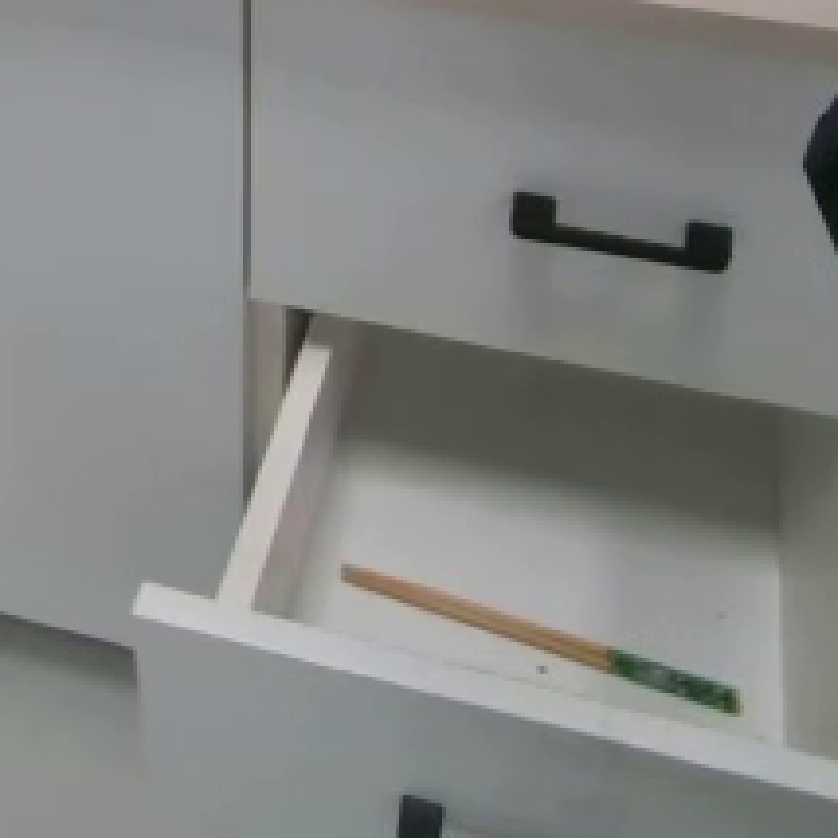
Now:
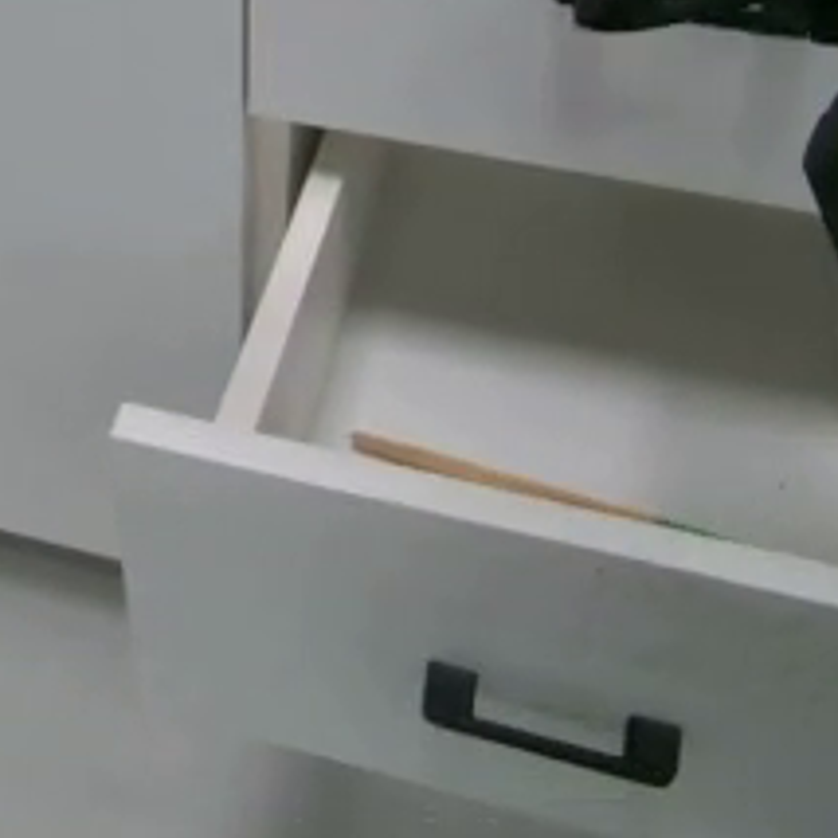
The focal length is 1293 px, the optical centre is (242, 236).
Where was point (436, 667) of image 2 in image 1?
[409, 800]
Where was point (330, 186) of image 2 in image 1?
[320, 356]
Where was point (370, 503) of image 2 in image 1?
[352, 678]
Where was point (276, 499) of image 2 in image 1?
[273, 671]
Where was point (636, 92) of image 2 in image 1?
[585, 297]
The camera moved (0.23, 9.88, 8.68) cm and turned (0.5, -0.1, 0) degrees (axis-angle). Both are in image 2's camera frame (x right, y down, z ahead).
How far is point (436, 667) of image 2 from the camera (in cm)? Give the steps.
Same point in image 1: (409, 800)
Lens distortion: small
Corrected for the turn = (409, 800) rotated by (-0.5, 0.1, 0) degrees = (412, 814)
Disparity in y = 814 - 667 = 147 px
Pixels from centre = 814 - 236 = 578 px
Depth = (focal length · move down - pixels from centre · move ahead) / disparity = (1293 · 9.88 - 578 · 8.68) / 147 = (12774.84 - 5017.04) / 147 = 7757.8 / 147 = 52.8 cm
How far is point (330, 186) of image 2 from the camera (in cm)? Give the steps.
Same point in image 1: (320, 356)
Lens distortion: small
Corrected for the turn = (320, 356) rotated by (-0.5, 0.1, 0) degrees = (322, 367)
Disparity in y = 367 - 186 = 181 px
Pixels from centre = 367 - 236 = 131 px
Depth = (focal length · move down - pixels from centre · move ahead) / disparity = (1293 · 9.88 - 131 · 8.68) / 181 = (12774.84 - 1137.08) / 181 = 11637.76 / 181 = 64.3 cm
